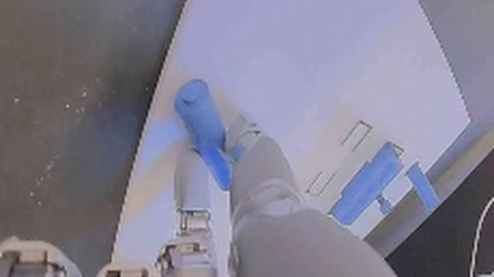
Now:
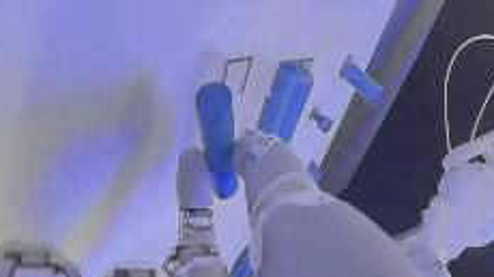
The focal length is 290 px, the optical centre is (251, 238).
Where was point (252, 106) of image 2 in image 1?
[353, 164]
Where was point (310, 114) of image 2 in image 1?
[378, 194]
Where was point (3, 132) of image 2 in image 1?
[216, 65]
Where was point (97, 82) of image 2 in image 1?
[285, 80]
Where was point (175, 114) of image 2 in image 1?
[308, 138]
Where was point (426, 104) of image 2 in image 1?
[457, 232]
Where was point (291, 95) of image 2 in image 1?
[383, 170]
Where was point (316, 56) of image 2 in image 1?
[405, 149]
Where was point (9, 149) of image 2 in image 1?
[211, 82]
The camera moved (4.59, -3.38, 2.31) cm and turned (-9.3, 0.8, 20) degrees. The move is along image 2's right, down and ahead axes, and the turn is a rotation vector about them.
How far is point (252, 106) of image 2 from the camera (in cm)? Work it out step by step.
Match in image 1: (353, 164)
Lens distortion: too large to triangulate
Depth by eye: about 16.2 cm
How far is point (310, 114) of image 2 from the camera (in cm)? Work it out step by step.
Match in image 1: (378, 194)
Lens distortion: too large to triangulate
Depth by eye: about 25.3 cm
